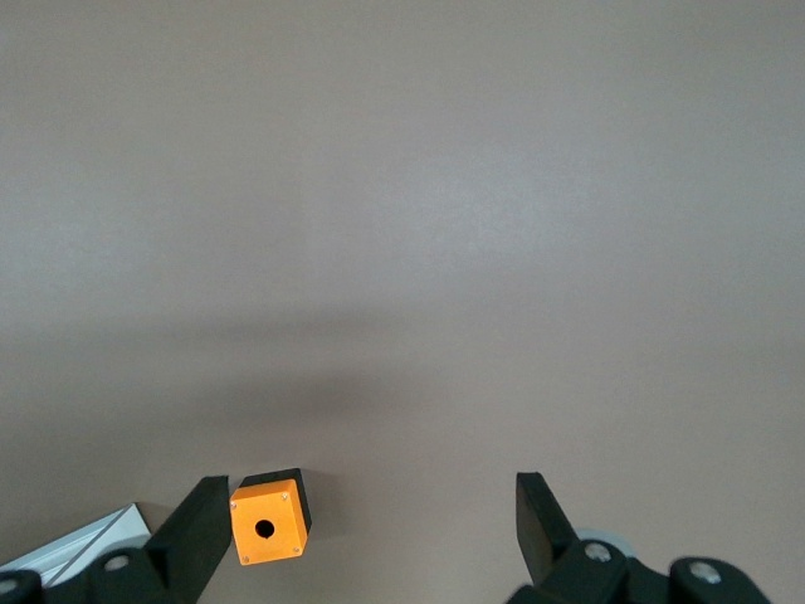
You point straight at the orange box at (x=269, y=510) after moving 13.8 cm left and 21.4 cm down.
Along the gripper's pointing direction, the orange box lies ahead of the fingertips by 35.8 cm.
